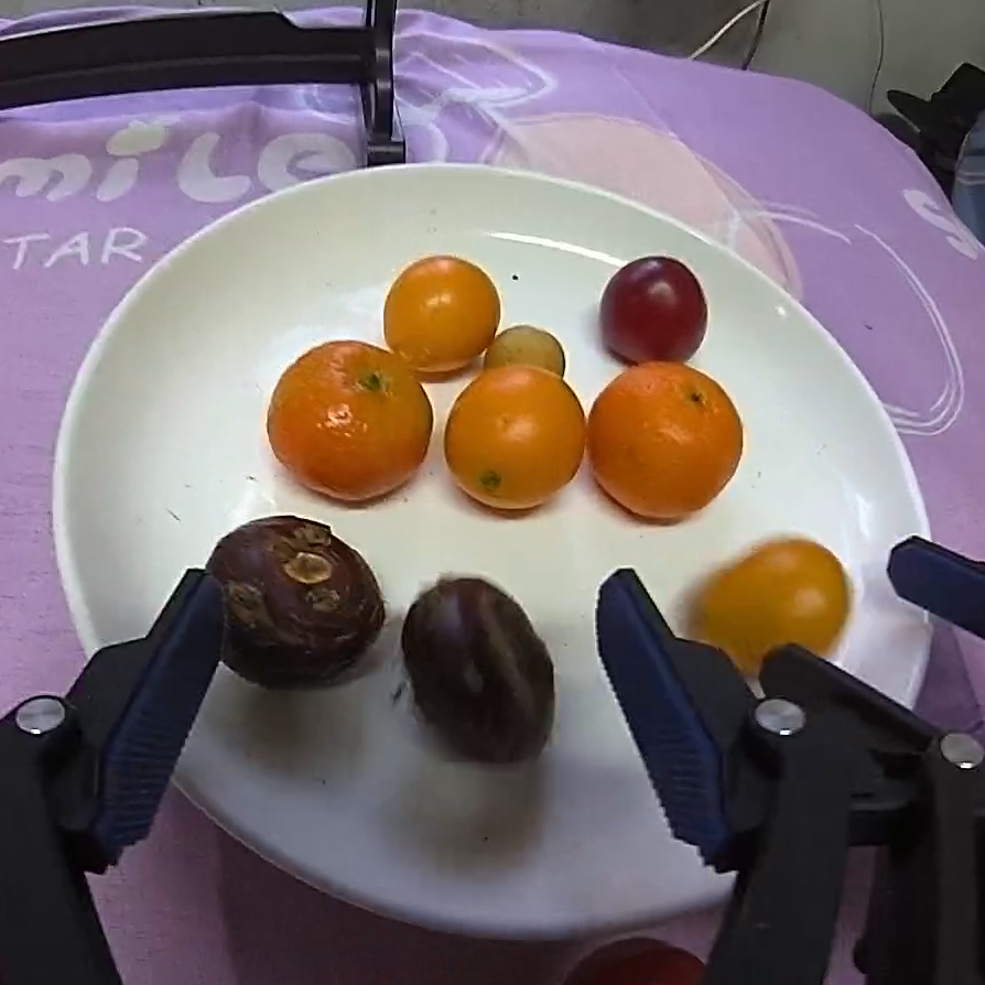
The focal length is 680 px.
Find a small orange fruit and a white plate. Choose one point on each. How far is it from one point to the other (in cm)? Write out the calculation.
Small orange fruit: pixel (348, 415), depth ≈ 16.7 cm
White plate: pixel (336, 783), depth ≈ 13.1 cm
Offset across the image ≈ 8.0 cm
Depth offset = 16.7 - 13.1 = 3.6 cm
Straight-line distance = √(offset across the image² + depth offset²) = √(8.0² + 3.6²) = 8.8 cm
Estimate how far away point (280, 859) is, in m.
0.10
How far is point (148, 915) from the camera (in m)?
0.11
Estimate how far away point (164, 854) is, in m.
0.12
